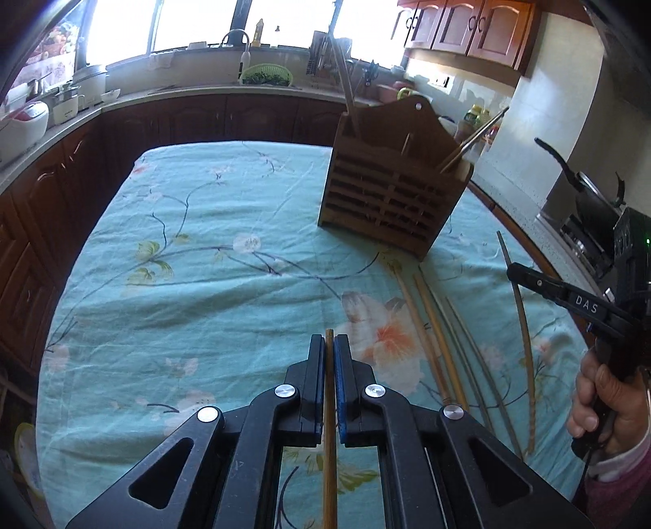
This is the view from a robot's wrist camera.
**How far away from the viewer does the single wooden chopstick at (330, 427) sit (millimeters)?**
Approx. 102 mm.

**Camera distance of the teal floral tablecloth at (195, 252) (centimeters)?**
Approx. 24.6 cm.

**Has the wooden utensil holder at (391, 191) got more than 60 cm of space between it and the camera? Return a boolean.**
False

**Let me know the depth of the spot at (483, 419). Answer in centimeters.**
Approx. 17.9 cm.

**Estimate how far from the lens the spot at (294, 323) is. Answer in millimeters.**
Approx. 218 mm.

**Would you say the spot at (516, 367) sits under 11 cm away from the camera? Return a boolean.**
False

